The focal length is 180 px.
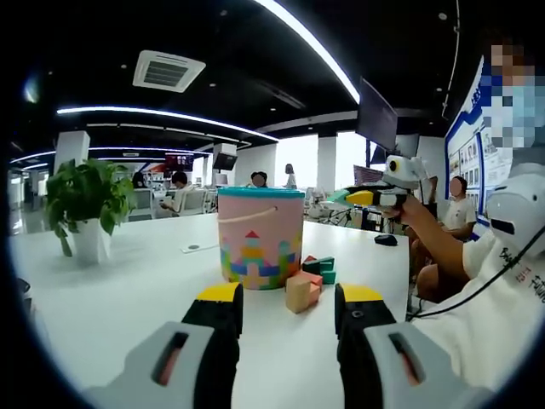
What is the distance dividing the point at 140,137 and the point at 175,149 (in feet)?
5.503

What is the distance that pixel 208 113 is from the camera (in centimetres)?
391.7

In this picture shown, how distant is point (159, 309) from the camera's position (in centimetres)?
21.8

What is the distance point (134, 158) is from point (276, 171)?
5546mm

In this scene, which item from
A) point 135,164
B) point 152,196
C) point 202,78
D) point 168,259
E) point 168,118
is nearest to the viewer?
point 168,259

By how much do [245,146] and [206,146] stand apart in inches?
59.43

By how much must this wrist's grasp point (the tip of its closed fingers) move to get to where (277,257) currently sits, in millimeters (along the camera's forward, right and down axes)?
(214, -12, 48)

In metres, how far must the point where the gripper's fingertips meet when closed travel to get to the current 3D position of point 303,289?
0.170

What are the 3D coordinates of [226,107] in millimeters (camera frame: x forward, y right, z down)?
(3723, -1427, -2426)

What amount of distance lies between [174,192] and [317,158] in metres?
3.955

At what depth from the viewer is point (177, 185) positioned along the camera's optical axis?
2.281 meters

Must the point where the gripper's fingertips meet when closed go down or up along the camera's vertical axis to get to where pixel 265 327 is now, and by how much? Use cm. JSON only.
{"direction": "down", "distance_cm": 13.6}

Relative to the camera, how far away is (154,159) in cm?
538.6

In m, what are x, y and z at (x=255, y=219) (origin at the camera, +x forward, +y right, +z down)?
(0.320, -0.052, 0.022)

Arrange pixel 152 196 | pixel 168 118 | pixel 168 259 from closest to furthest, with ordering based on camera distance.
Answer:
1. pixel 168 259
2. pixel 152 196
3. pixel 168 118

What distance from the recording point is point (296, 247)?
0.365m

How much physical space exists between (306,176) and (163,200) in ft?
13.103

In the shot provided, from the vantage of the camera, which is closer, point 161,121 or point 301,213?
point 301,213

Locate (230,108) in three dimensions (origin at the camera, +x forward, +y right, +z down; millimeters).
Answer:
(3808, -1341, -2438)

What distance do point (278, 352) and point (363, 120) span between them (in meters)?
1.018

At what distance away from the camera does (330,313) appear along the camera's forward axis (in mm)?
267

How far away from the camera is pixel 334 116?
3.950 metres

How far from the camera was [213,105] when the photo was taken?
351.3 centimetres

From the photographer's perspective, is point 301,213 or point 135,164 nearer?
point 301,213

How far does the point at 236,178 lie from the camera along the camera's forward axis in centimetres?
654.6

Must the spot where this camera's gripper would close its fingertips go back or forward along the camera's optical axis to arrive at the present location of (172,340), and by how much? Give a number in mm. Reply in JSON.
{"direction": "back", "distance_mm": 78}

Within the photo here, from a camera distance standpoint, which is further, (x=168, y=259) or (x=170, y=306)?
(x=168, y=259)
